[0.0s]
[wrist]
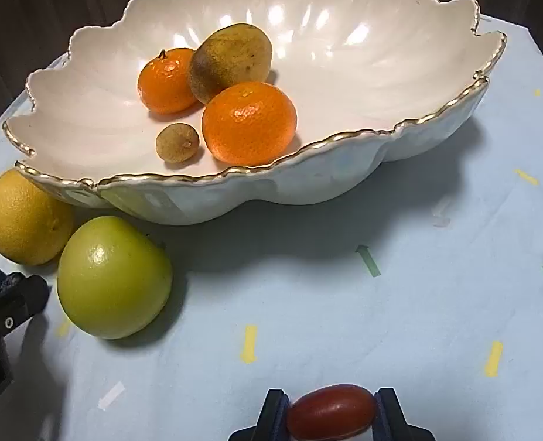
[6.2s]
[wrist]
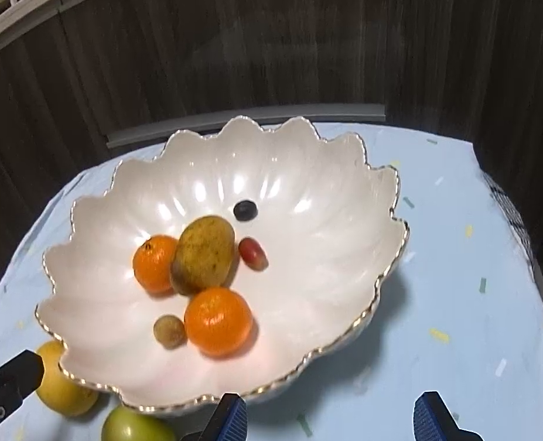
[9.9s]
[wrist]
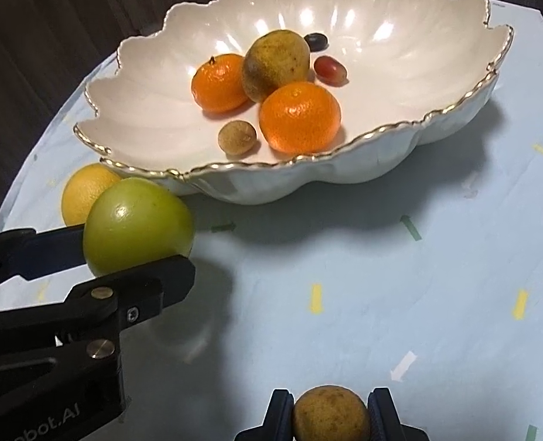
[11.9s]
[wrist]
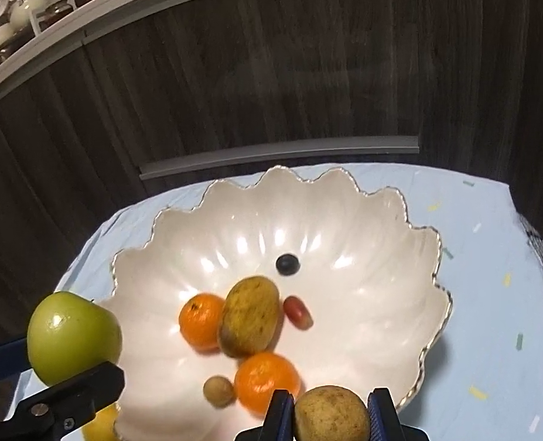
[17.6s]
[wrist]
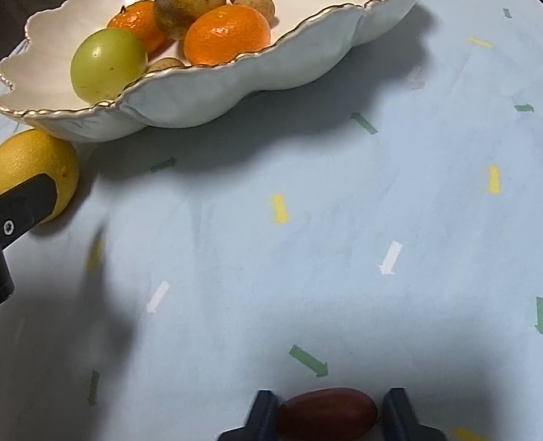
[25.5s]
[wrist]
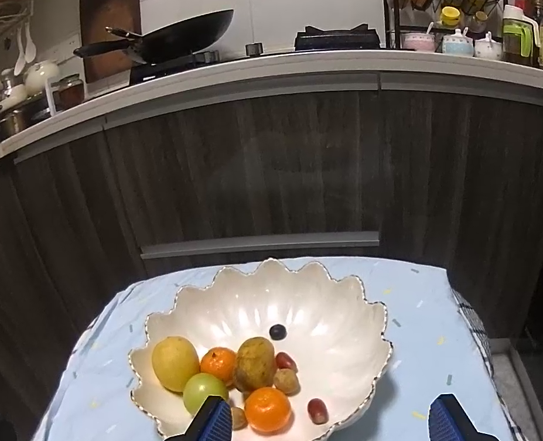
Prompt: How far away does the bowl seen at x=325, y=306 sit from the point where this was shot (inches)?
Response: The camera is 17.1 inches from the bowl seen at x=325, y=306.

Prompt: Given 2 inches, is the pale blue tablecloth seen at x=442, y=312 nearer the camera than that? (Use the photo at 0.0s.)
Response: No

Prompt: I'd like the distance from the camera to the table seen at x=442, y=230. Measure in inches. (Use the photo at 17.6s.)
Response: It's roughly 5.3 inches from the lens.

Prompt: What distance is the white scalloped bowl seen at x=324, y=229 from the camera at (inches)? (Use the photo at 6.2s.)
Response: That's 11.8 inches.

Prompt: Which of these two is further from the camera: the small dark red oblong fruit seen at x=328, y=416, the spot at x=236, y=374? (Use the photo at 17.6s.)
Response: The farther one is the spot at x=236, y=374.

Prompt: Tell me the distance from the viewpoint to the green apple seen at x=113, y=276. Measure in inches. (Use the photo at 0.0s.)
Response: Depth: 4.6 inches.

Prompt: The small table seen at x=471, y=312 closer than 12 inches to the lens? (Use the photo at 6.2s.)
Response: Yes

